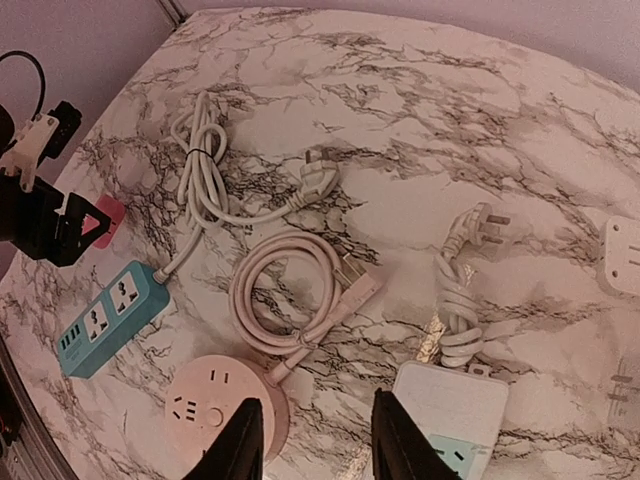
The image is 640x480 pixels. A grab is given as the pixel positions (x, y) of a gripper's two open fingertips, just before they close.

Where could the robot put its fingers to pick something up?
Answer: [[174, 219], [236, 164]]

